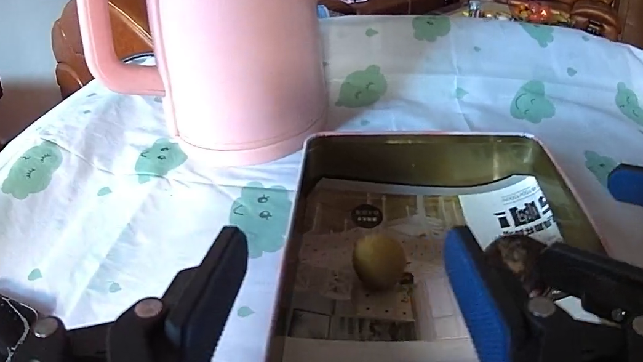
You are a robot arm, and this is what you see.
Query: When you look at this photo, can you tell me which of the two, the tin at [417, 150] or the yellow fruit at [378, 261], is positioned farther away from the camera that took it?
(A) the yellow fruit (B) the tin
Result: B
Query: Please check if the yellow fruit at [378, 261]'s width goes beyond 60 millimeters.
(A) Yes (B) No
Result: B
